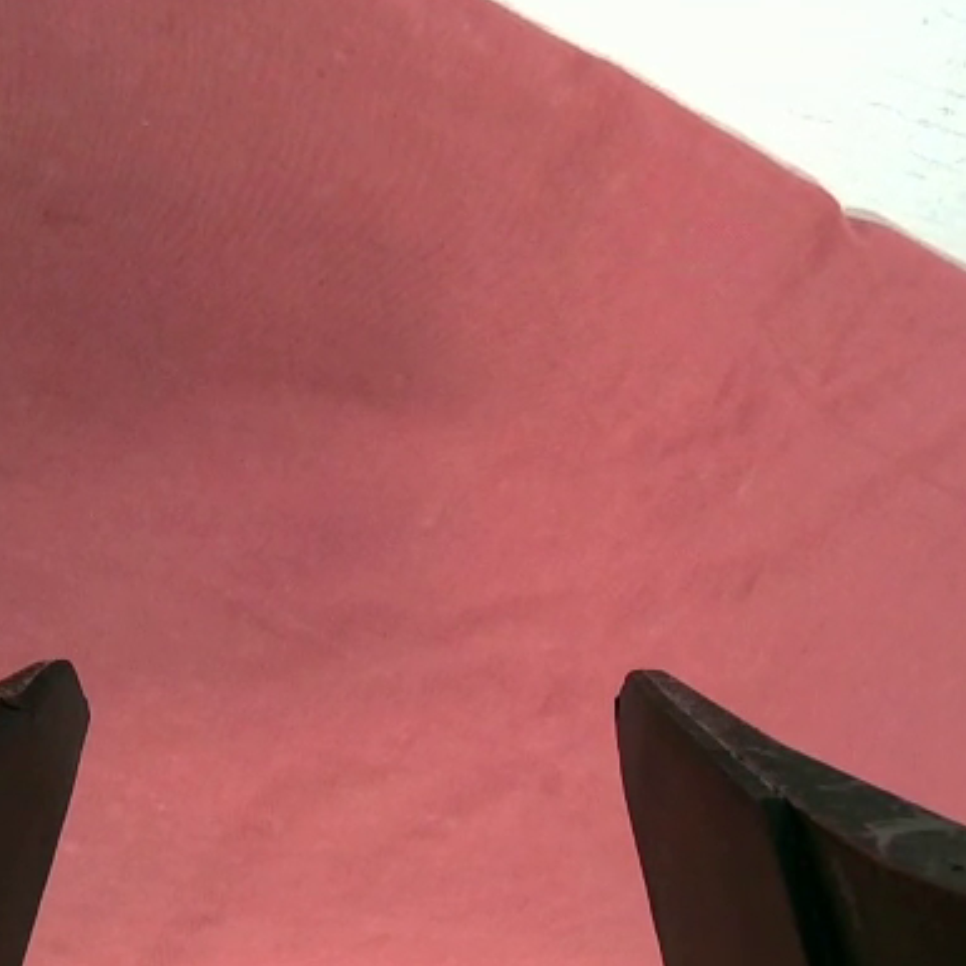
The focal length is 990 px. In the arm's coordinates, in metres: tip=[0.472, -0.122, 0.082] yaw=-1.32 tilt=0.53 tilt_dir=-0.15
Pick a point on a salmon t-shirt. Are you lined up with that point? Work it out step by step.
Salmon t-shirt: pixel (289, 350)
Where the gripper would land: (290, 545)
Offset right in the picture ≈ 0.001 m
Offset up in the picture ≈ 0.040 m
Picture right, in the arm's axes = (cos(yaw), sin(yaw)) = (cos(-1.32), sin(-1.32)) = (0.248, -0.969)
Picture up, in the arm's axes = (-sin(yaw), cos(yaw)) = (0.969, 0.248)
Move = offset right × picture right + offset up × picture up = 0.001 × (0.248, -0.969) + 0.040 × (0.969, 0.248) = (0.039, 0.009) m
Goal = tip + move = (0.472, -0.122) + (0.039, 0.009) = (0.511, -0.113) m
Distance to move = √(0.039² + 0.009²) = 0.040 m
Lined up (within 0.02 m)? 0.040 ≥ 0.02, so no
